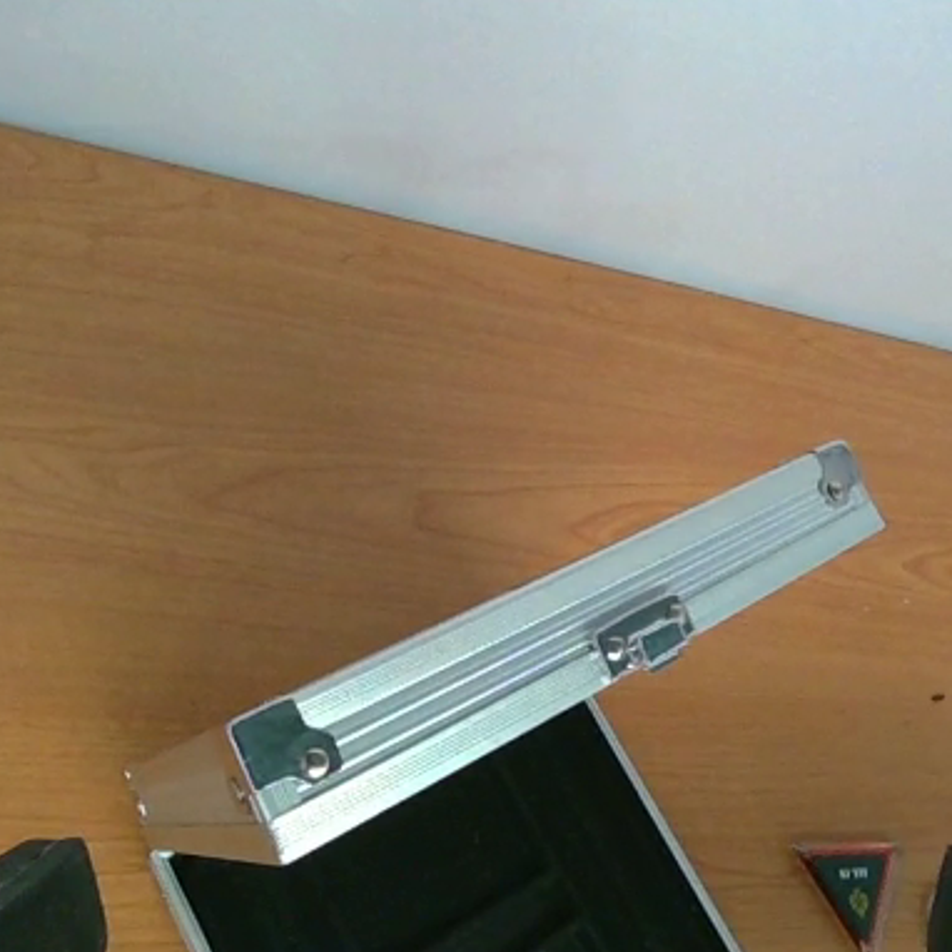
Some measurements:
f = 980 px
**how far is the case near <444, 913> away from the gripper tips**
Around 345 millimeters

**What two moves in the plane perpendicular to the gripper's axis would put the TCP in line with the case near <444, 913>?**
30 millimeters left; 246 millimeters down

